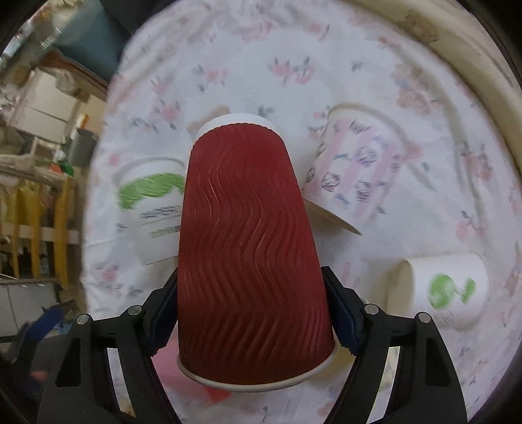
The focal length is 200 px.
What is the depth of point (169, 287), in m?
0.084
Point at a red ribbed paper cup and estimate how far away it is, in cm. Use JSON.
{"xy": [254, 317], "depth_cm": 6.4}
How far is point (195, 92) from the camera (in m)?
0.208
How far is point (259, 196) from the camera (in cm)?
8.3
